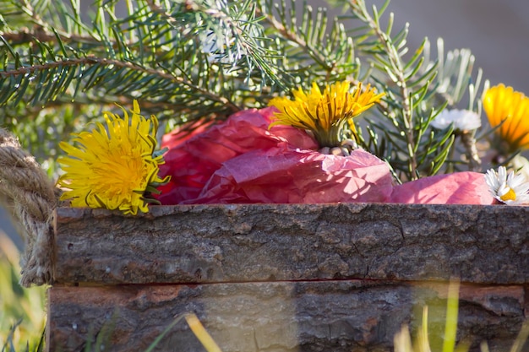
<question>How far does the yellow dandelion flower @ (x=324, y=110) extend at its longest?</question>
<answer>0.039 meters</answer>
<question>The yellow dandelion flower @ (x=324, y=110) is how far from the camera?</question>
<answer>0.293 meters</answer>
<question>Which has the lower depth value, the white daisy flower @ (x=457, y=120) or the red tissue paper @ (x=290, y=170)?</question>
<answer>the red tissue paper</answer>
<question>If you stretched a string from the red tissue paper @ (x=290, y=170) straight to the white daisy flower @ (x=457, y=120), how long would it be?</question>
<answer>0.101 meters</answer>
